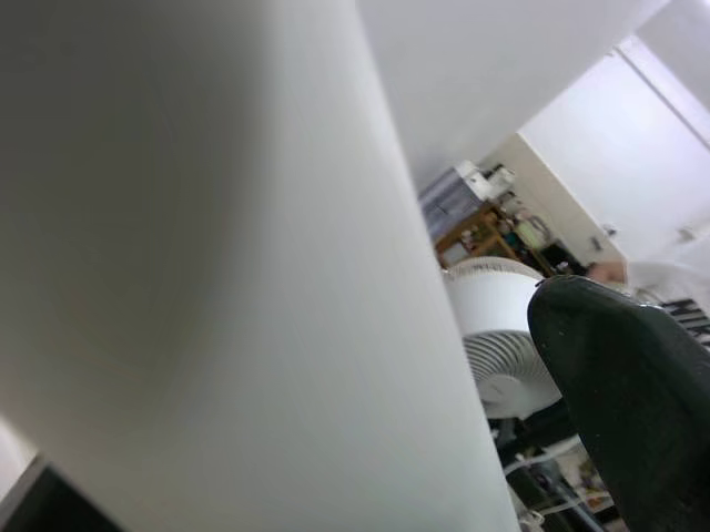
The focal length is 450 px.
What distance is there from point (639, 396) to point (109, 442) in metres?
0.075

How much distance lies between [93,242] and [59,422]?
0.090ft

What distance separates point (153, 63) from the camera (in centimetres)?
7.3

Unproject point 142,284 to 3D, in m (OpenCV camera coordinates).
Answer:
(-0.026, 0.002, 0.054)

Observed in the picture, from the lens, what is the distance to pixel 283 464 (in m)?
0.059

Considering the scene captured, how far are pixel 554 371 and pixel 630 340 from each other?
2.3cm

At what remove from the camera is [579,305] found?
3.23 inches

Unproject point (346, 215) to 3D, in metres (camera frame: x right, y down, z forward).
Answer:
(-0.001, -0.006, 0.057)

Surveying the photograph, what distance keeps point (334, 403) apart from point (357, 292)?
0.015m

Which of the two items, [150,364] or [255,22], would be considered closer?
[150,364]

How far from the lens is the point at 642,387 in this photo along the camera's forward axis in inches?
2.54

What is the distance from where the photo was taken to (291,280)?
5.7 centimetres

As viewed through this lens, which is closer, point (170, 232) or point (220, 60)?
point (170, 232)

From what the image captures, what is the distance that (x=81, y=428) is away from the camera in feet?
0.199

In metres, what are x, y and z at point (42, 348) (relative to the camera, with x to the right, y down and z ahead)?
(-0.038, 0.010, 0.054)

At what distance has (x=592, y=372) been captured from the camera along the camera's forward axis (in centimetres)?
7.6

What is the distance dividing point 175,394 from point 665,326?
0.236 feet

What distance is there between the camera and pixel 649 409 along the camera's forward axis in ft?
0.208

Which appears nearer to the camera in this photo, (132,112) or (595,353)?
(132,112)

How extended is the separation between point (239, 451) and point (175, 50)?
0.211ft

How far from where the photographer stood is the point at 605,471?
0.072 meters
